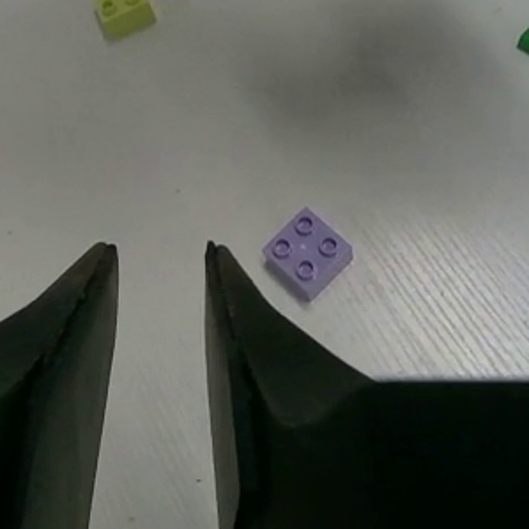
Q1. In the picture, is the pale yellow-green plastic brick at (124,9) further left or further right than the small lavender studded brick at (308,253)?
A1. left

Q2. Moving the pale yellow-green plastic brick at (124,9) toward the small lavender studded brick at (308,253): up or down, as seen in the picture?
A2. down

Q3. Is the small lavender studded brick at (308,253) too wide to go between the gripper's fingers at their full opening of 2 cm? Yes or no?
A3. yes

